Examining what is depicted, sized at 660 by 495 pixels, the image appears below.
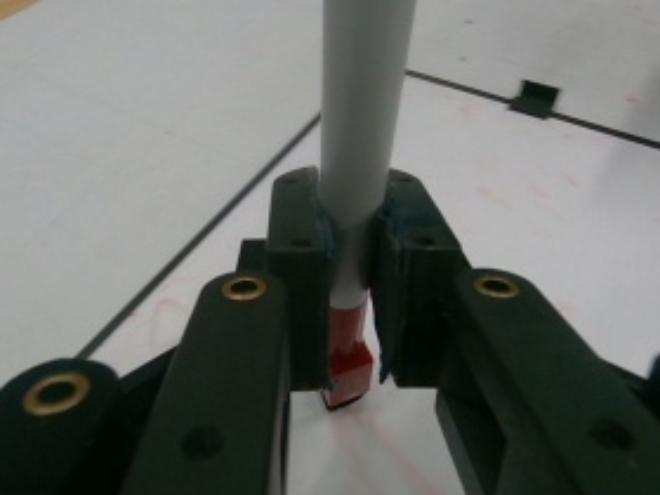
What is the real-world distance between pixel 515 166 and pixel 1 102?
8.92 inches

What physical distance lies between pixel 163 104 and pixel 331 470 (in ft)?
0.568

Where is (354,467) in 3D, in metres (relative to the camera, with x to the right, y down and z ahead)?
(0.006, 0.053, 0.123)

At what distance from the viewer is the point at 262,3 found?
0.287 m

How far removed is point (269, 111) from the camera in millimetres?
221

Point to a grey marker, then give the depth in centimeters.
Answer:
(368, 81), 7.6 centimeters

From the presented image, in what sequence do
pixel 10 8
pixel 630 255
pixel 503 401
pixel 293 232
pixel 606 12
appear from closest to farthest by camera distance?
pixel 503 401 → pixel 293 232 → pixel 630 255 → pixel 606 12 → pixel 10 8

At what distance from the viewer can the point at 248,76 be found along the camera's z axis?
0.240 m

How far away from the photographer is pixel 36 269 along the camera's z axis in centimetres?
16.8

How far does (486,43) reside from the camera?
10.02 inches

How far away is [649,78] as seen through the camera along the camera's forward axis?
9.11 inches

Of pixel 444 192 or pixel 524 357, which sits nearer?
pixel 524 357

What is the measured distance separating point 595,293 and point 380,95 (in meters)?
0.111

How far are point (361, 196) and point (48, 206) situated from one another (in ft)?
0.479

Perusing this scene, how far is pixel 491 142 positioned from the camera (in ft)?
0.653

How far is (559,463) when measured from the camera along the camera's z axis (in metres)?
0.048

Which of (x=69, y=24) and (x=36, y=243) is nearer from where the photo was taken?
(x=36, y=243)

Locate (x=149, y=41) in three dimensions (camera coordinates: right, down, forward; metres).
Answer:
(-0.094, -0.108, 0.263)
